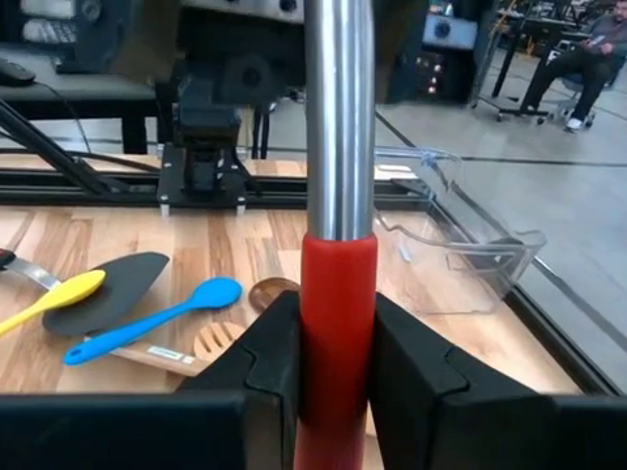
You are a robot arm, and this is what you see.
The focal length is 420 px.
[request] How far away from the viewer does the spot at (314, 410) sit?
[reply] I'd estimate 8.9 centimetres.
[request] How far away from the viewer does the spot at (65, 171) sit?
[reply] I'd estimate 53.6 centimetres.
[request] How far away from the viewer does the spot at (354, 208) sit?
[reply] I'd estimate 8.4 centimetres.
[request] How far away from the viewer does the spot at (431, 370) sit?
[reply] I'd estimate 6.6 centimetres.
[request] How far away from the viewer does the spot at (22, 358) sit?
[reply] I'd estimate 35.5 centimetres.
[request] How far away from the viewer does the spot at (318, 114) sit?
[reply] I'd estimate 8.1 centimetres.
